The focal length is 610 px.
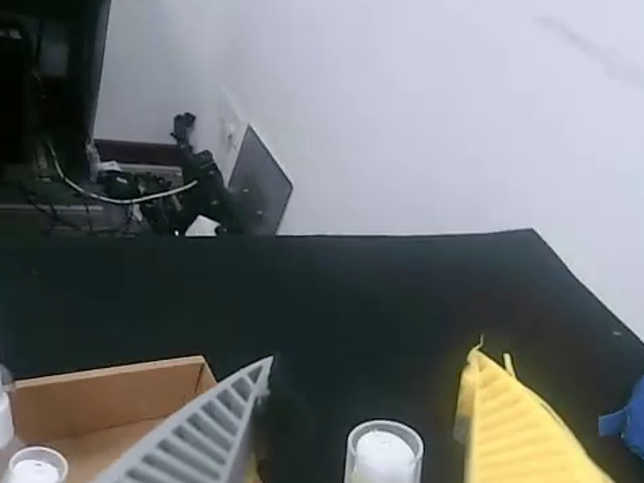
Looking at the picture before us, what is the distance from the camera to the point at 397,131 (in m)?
1.077

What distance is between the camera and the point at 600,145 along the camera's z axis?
0.745 metres

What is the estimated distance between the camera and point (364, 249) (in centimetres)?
67.8

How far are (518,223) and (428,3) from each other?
0.387m

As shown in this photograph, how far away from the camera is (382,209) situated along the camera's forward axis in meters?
1.130

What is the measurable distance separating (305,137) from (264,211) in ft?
0.899

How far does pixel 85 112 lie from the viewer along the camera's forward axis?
74.99 inches

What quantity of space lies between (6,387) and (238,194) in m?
1.403

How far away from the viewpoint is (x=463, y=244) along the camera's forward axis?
0.754 metres

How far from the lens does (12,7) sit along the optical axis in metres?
1.633

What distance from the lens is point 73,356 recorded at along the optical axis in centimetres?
44.5

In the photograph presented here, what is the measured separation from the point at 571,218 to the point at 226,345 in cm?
50.9

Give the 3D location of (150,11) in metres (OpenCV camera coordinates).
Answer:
(-0.493, -0.664, 1.817)

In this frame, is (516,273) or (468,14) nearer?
(516,273)

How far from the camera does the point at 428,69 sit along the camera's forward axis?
99.2cm

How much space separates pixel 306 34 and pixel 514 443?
1.294 m

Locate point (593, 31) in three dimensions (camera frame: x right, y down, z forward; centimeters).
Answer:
(32.6, -25.2, 73.8)

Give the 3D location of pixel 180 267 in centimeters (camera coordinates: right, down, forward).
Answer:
(-12.7, 2.3, 55.9)

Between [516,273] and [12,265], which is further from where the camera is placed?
[516,273]

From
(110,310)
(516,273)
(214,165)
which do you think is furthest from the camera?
(214,165)

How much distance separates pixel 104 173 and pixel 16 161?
249 mm

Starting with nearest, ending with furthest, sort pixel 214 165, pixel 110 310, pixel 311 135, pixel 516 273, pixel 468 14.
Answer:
pixel 110 310 → pixel 516 273 → pixel 468 14 → pixel 311 135 → pixel 214 165
